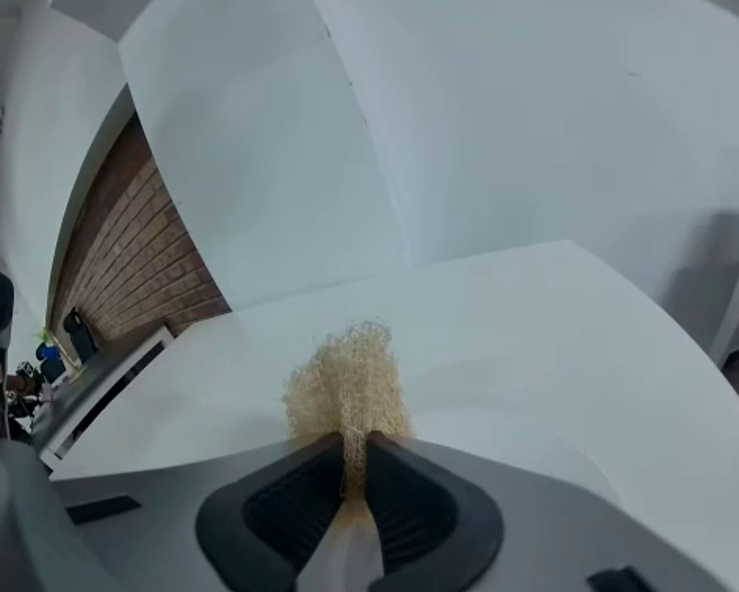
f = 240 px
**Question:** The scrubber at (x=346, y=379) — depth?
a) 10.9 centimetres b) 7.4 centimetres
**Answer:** a

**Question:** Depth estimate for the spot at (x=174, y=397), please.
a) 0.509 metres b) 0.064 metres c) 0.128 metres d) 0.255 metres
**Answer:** d

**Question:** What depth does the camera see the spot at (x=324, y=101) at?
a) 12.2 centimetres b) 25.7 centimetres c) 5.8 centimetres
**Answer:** b

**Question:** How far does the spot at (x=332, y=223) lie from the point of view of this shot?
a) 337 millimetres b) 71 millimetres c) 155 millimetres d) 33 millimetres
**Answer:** a

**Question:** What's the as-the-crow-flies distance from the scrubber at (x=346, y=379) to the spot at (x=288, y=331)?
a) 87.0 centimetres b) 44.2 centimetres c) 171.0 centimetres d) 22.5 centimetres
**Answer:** d

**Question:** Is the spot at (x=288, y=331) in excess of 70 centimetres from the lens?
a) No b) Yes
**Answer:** a

